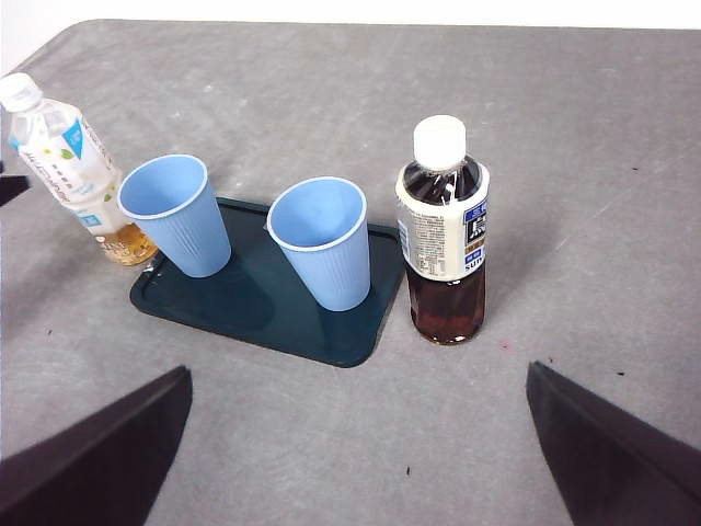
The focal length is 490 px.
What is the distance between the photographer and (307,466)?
1.266 ft

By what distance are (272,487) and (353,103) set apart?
0.482 metres

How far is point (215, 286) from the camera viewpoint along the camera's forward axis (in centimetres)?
50.3

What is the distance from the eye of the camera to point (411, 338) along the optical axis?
1.445 feet

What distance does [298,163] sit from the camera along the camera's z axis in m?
0.606

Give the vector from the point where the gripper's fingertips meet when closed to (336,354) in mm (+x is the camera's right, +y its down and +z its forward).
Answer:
(-21, 53, 312)

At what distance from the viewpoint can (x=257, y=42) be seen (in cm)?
79.7

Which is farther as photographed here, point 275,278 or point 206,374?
point 275,278

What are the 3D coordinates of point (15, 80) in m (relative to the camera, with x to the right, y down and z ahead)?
(-0.277, -0.146, 0.398)

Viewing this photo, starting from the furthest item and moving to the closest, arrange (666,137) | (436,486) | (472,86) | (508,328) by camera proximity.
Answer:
(472,86) → (666,137) → (508,328) → (436,486)

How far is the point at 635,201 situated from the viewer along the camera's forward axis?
49.5 cm

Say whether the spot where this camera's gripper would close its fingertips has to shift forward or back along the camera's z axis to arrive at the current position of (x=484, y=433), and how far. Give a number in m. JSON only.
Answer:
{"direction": "forward", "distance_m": 0.259}

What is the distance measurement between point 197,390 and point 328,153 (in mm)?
318

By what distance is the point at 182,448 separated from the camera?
40.9 cm

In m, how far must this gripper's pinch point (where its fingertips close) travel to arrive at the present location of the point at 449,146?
0.198

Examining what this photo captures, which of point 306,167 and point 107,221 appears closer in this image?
point 107,221

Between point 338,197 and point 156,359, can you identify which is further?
point 156,359

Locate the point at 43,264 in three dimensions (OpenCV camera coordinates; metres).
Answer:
(-0.359, 0.004, 0.565)

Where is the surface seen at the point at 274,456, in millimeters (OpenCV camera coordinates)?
(-67, 155, 394)

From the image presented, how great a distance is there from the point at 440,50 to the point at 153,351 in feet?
1.810

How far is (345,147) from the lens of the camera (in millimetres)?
612

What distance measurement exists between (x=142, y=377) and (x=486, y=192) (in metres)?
0.349

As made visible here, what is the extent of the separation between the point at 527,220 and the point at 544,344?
0.139 meters

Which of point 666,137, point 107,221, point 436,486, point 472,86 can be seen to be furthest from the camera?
point 472,86

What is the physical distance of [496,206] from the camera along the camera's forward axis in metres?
0.518

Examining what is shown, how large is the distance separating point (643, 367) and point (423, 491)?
0.657 ft

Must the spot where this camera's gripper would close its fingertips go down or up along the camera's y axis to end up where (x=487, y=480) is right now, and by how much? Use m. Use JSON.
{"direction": "down", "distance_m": 0.130}
